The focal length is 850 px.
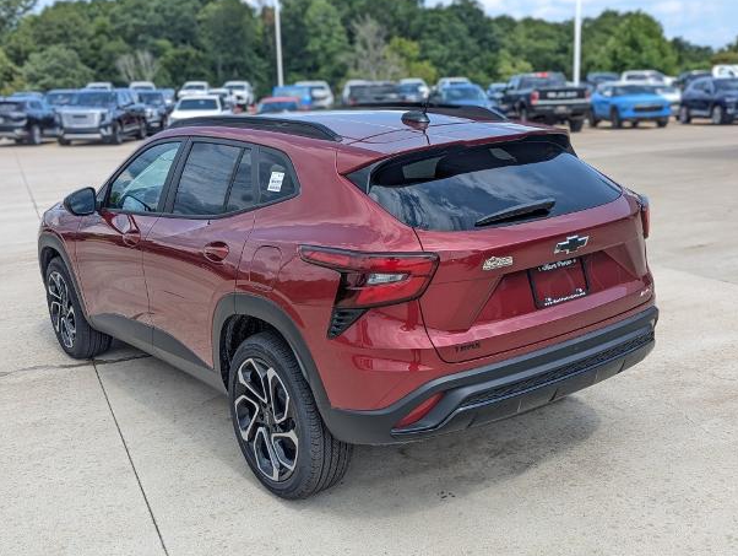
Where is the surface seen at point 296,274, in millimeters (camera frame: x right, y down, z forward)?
(-299, -15, 3479)

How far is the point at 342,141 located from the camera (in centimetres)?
379

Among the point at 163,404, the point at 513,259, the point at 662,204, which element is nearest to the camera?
the point at 513,259

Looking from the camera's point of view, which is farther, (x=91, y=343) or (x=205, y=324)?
(x=91, y=343)

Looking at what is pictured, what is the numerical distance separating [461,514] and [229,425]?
1.60 metres

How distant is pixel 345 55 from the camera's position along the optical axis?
253 ft

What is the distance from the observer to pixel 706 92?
94.5 feet

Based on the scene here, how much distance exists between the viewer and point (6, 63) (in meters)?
69.1

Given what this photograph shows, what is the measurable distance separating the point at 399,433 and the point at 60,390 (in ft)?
9.45

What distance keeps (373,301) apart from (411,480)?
1167 mm

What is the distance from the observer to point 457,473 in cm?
406

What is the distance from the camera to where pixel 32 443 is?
457 centimetres

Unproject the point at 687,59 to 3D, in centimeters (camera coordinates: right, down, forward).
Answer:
(2969, -2036, 7926)

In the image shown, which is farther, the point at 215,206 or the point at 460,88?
the point at 460,88

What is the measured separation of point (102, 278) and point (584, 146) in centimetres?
1847

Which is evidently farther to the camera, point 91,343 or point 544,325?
point 91,343

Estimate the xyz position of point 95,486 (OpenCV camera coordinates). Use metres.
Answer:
(-1.31, 1.00, 4.06)

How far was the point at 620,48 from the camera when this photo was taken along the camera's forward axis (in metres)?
61.1

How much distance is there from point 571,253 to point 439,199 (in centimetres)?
63

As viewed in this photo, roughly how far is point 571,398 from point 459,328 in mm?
1879

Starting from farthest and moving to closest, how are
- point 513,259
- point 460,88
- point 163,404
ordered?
1. point 460,88
2. point 163,404
3. point 513,259

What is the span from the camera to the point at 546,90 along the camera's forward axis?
2662 cm

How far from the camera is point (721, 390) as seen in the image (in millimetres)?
4908
